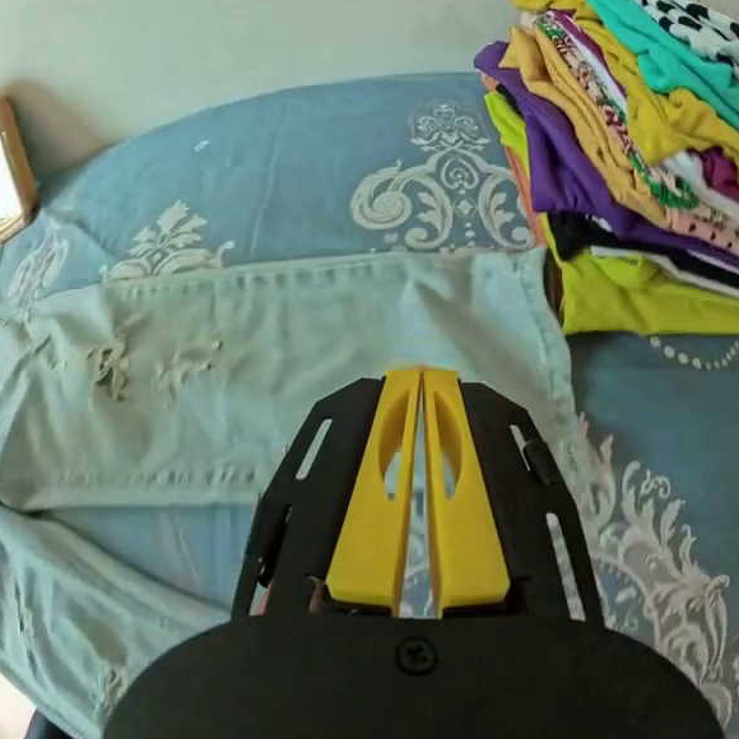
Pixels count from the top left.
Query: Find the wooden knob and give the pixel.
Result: I can't find the wooden knob in this picture.
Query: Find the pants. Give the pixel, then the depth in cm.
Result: x=223, y=358, 34.1 cm
